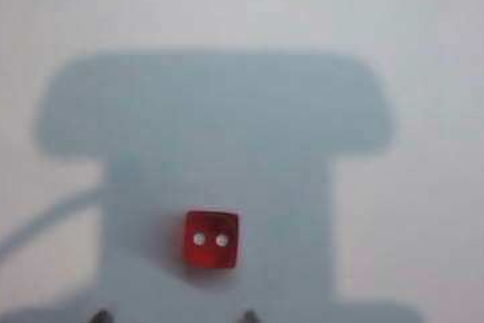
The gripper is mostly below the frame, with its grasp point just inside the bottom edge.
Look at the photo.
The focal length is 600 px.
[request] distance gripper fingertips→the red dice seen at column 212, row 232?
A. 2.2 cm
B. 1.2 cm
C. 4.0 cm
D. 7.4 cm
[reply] C
